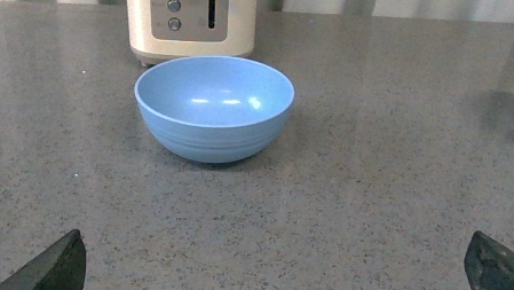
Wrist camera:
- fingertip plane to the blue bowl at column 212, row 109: 33 centimeters
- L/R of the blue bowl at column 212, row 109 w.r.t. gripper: left
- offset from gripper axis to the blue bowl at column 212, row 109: 2 centimeters to the left and 12 centimeters down
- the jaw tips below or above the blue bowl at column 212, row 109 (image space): below
